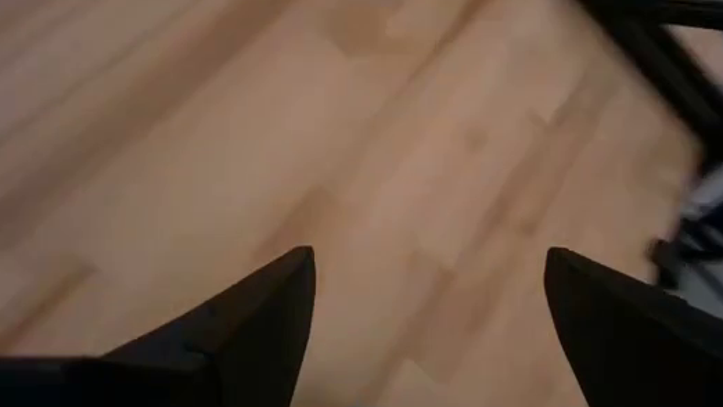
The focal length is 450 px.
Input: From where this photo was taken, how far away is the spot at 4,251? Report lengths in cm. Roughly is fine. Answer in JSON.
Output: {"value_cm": 28}
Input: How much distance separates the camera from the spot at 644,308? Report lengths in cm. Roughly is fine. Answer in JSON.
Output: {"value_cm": 7}
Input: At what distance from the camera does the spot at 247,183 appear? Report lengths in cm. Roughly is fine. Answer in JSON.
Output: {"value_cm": 33}
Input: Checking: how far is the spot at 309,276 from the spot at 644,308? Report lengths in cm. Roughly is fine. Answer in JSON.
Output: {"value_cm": 7}
